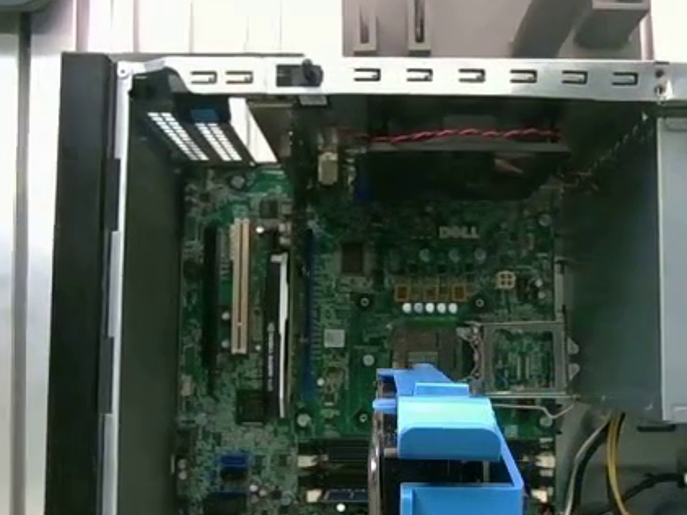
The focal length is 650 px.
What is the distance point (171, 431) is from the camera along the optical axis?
403 mm

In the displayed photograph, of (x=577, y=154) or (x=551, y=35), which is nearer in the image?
(x=577, y=154)

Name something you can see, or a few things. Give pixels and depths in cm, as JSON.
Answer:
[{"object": "board", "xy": [360, 336], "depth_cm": 41.9}]

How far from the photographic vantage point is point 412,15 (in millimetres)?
438

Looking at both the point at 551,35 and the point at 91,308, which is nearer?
the point at 91,308

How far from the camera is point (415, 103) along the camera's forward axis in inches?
11.12

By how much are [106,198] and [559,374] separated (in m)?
0.271

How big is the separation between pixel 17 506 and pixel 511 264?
1.205ft

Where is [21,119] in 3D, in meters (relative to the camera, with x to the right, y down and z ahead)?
(-0.223, -0.095, 0.473)

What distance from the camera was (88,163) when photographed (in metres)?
0.279

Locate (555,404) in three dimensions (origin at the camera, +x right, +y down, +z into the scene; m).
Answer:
(0.139, 0.096, 0.408)

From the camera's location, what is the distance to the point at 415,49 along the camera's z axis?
16.96 inches

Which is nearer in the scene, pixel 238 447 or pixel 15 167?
pixel 238 447

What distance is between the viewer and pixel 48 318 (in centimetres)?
45.0

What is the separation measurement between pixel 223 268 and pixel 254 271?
0.021 meters

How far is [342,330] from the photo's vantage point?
1.375 ft

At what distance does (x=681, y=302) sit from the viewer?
27.3 cm

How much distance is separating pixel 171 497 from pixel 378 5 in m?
0.354
